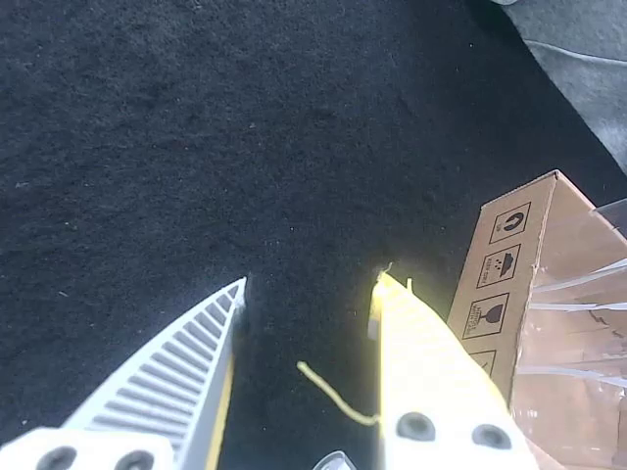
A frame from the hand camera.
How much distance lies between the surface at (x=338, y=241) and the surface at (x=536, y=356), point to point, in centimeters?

14 centimeters

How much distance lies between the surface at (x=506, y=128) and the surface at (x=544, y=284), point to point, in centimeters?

12 centimeters

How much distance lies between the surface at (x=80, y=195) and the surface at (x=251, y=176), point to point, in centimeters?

7 centimeters

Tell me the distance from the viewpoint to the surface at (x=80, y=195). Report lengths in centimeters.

17 centimeters

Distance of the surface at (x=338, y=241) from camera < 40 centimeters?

yes

